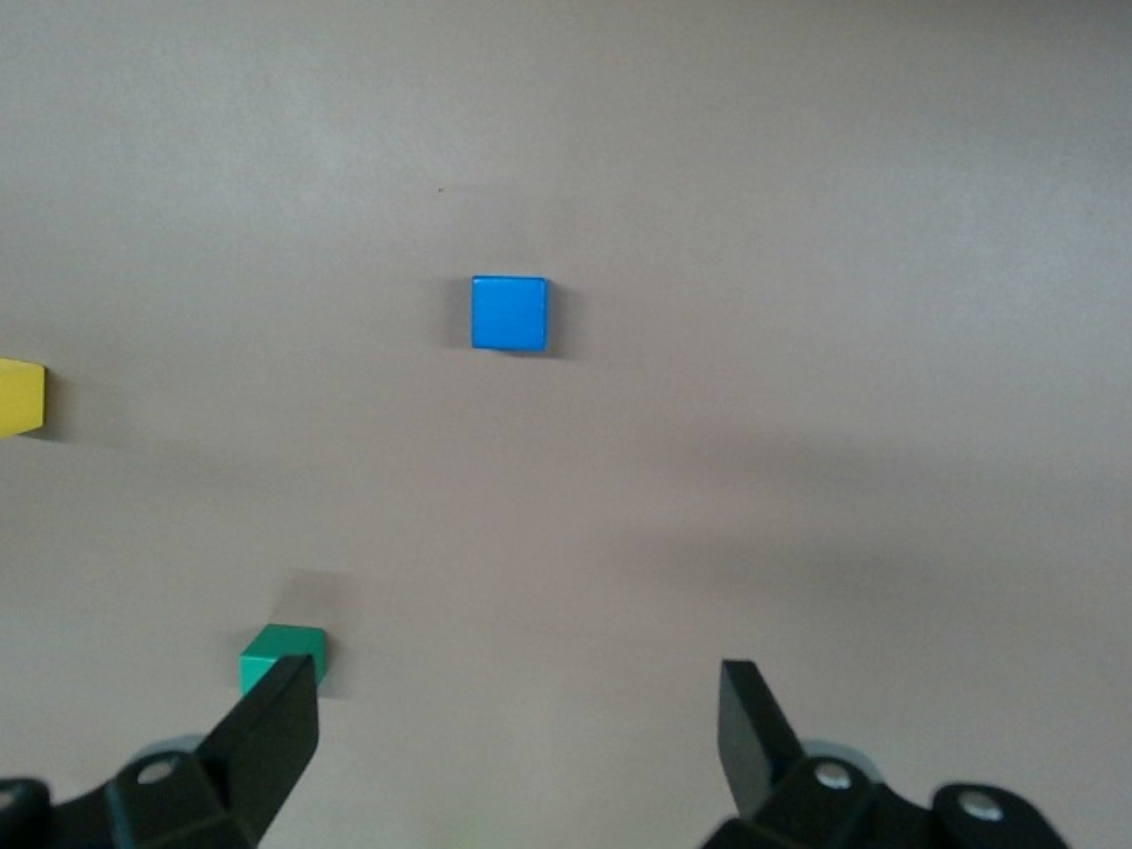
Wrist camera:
Starting at the yellow cube at (22,379) and applying the offset to the green cube at (280,641) twice, on which side of the green cube at (280,641) do you land, left or right?
[A] left
[B] right
[B]
Looking from the camera, on which side of the blue block at (508,305) would you fail to find the yellow cube at (22,379), left or right?
[A] right
[B] left
[A]
If the blue block at (508,305) slides left in the image, does the sideways gap between it and the green cube at (280,641) get smaller?
[A] no
[B] yes
[B]
